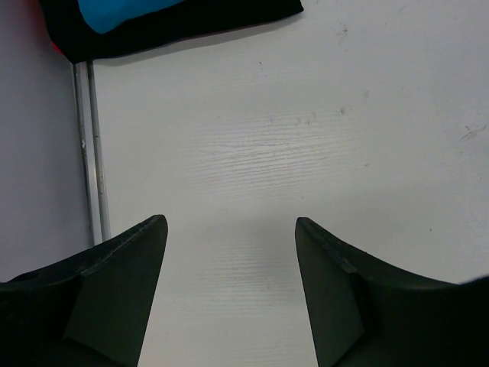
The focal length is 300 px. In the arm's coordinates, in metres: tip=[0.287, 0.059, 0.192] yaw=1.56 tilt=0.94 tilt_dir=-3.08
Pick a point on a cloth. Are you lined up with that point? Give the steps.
Cloth: at (192, 18)
Going straight down, the gripper lands at: (253, 211)
Error right in the image ≈ -0.058 m
Error up in the image ≈ 0.194 m
Image right, in the arm's axes = (cos(yaw), sin(yaw)) = (cos(1.56), sin(1.56)) = (0.011, 1.000)
Image up, in the arm's axes = (-sin(yaw), cos(yaw)) = (-1.000, 0.011)
Move = error right × image right + error up × image up = -0.058 × (0.011, 1.000) + 0.194 × (-1.000, 0.011) = (-0.195, -0.056) m
New position = tip + move = (0.287, 0.059) + (-0.195, -0.056) = (0.092, 0.003) m
Distance to move = √((-0.195)² + (-0.056)²) = 0.203 m
Lined up (within 0.02 m)? 0.203 ≥ 0.02, so no
